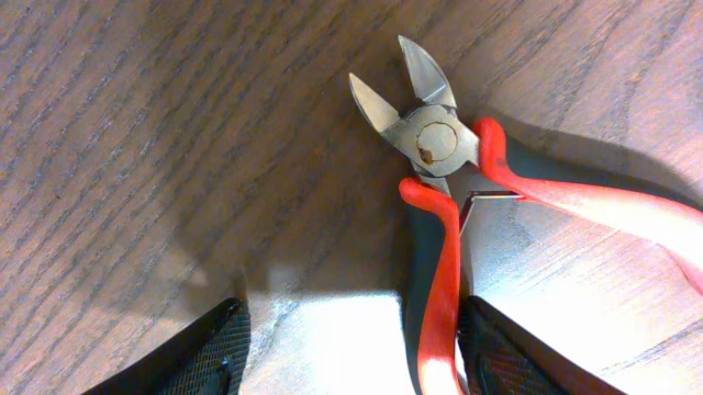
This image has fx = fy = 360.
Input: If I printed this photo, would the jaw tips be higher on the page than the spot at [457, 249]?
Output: No
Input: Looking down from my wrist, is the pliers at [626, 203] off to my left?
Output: No
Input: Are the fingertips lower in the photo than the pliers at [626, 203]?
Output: Yes
